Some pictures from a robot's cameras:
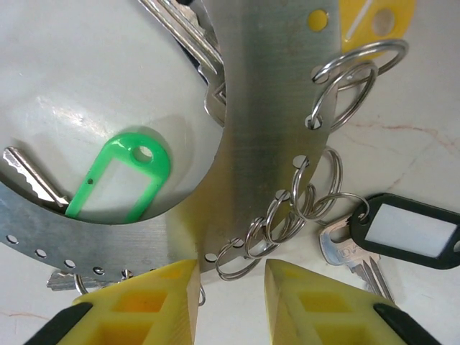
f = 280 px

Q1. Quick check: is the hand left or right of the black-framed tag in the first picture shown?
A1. left

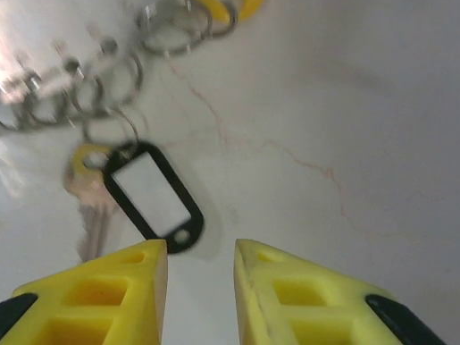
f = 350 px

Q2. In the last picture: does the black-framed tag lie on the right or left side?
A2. left

